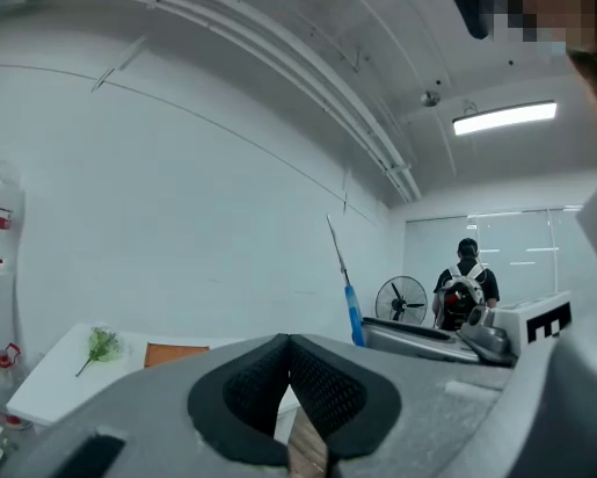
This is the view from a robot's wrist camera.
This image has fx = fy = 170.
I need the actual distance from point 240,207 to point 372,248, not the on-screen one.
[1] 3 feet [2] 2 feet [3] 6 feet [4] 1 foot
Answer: [3]
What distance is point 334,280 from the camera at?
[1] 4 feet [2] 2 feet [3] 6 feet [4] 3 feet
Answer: [3]
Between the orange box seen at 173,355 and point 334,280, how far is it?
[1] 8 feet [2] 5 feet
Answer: [2]
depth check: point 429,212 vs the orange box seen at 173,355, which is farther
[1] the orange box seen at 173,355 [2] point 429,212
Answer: [2]
